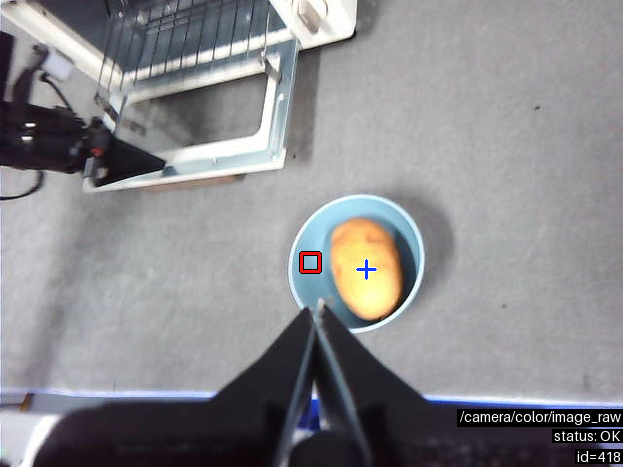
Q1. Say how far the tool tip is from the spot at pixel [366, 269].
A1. 225 millimetres

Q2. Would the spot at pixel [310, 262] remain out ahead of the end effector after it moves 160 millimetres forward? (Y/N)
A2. Y

